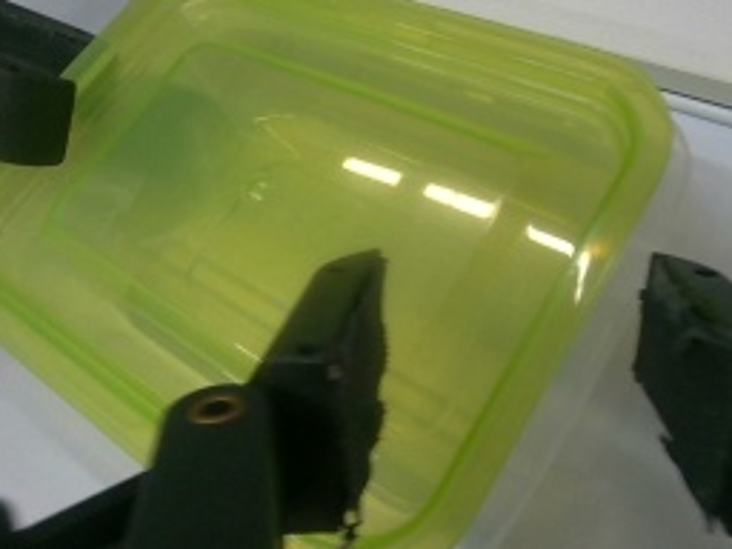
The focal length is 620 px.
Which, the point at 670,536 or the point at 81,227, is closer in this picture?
the point at 670,536

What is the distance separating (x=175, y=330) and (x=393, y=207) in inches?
2.85

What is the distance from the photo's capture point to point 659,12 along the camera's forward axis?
0.535 ft

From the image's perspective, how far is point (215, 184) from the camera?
0.207 m

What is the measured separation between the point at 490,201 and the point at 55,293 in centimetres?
13.9

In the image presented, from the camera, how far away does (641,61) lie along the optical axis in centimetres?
16.0

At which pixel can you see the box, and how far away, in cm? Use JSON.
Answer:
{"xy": [275, 244], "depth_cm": 19.0}

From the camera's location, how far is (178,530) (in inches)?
2.24

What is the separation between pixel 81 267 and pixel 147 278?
0.025 metres

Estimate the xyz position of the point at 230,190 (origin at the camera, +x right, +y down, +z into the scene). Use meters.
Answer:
(-0.042, -0.027, 0.205)

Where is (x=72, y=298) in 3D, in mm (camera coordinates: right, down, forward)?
(-90, 8, 206)

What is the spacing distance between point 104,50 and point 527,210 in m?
0.121

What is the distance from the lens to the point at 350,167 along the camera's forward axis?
0.192 metres

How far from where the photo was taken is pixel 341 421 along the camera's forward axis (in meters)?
0.077

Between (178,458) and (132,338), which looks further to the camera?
(132,338)

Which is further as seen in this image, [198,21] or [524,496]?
[198,21]

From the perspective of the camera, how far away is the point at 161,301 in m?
0.196

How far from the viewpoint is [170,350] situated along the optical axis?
0.187 meters
